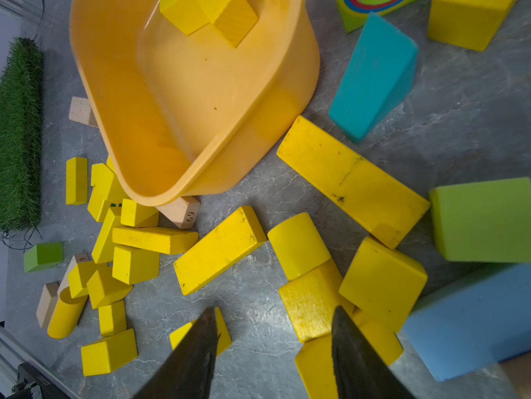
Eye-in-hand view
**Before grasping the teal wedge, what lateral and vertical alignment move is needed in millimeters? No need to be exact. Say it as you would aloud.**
right fifty-one millimetres, then up eighty-seven millimetres

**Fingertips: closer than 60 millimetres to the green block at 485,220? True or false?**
false

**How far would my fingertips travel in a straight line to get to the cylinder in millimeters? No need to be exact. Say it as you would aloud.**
forty-six millimetres

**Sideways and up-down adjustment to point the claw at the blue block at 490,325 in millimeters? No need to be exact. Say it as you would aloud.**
right ninety-five millimetres, then down four millimetres

